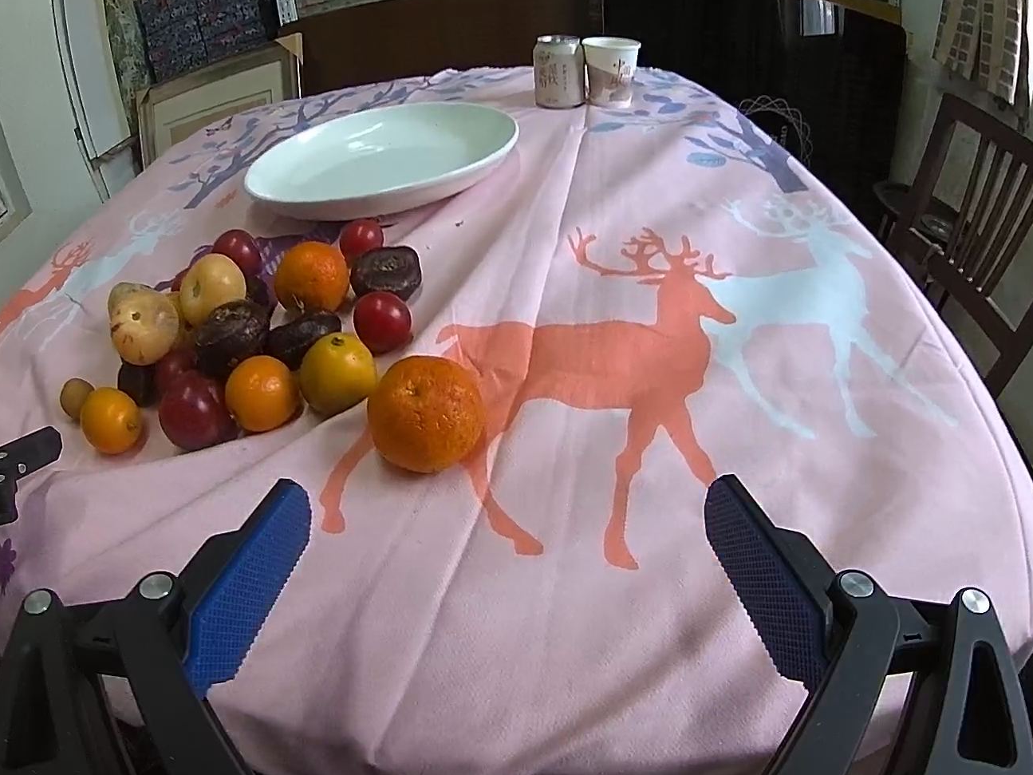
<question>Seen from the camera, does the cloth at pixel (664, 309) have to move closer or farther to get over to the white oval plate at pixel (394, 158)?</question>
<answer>farther</answer>
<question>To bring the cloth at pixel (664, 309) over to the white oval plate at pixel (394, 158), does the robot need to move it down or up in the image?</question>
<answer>up</answer>
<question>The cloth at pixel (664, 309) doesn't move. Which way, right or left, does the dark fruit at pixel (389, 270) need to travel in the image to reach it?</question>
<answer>right</answer>
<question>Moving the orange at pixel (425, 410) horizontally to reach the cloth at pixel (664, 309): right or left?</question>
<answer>right</answer>
